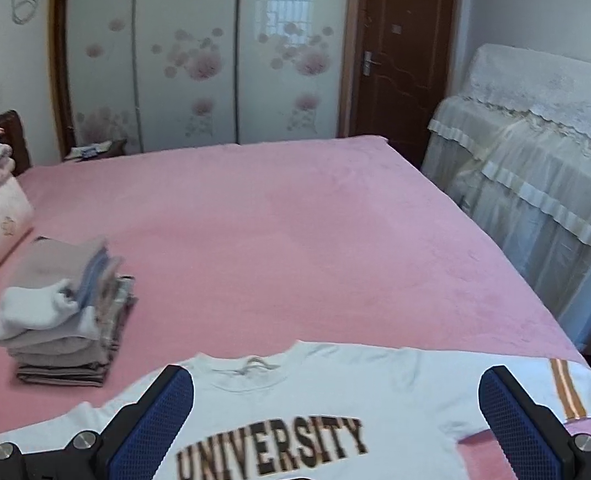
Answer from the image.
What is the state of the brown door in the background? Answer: Shut
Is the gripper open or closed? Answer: Open
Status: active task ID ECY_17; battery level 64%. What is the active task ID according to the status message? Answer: ECY_17
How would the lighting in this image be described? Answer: Soft, even indoor lighting
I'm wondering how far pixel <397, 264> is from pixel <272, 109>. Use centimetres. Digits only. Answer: 174.6
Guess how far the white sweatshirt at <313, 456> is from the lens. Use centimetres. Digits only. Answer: 38.3
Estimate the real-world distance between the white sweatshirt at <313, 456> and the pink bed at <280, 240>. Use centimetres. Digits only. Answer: 54.4
